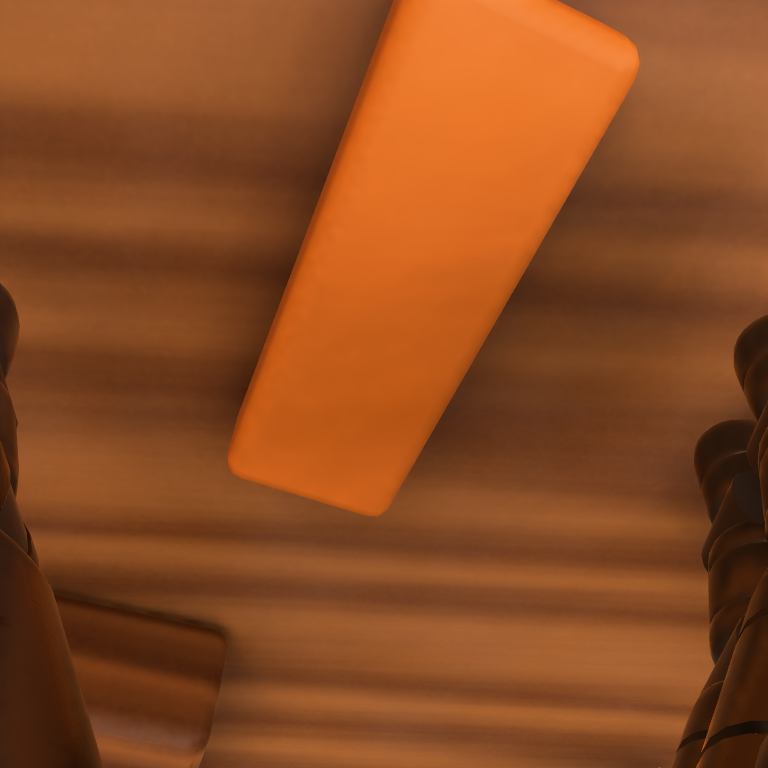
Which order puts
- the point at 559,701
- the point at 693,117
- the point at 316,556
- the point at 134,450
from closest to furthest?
the point at 693,117, the point at 134,450, the point at 316,556, the point at 559,701

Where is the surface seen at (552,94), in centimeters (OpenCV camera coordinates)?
(3.3, -5.8, 14.1)

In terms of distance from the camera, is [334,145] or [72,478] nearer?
[334,145]

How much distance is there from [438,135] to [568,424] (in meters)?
0.11

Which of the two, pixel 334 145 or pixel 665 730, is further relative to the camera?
pixel 665 730

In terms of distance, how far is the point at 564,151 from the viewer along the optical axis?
14.8 cm

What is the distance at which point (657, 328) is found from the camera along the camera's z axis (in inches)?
8.10

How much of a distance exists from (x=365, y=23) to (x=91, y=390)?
0.13 meters

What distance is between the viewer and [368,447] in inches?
7.56

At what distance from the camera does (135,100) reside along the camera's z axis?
171 mm

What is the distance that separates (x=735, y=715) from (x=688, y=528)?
18.4 cm

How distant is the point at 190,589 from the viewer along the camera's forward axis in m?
0.27

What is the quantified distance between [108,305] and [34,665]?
0.14 meters

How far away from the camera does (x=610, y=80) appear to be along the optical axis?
0.14 metres

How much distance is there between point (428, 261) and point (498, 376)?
0.211 ft

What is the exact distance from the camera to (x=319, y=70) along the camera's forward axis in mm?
167

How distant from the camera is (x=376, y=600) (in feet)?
0.90

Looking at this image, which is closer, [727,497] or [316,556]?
[727,497]

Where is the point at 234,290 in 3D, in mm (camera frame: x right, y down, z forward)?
(-42, -26, 199)

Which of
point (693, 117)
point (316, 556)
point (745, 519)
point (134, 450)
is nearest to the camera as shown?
point (745, 519)

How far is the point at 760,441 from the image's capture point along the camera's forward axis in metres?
0.14

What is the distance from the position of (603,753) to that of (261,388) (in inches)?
10.50

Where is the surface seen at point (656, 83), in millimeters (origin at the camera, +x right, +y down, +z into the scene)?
(65, -71, 168)
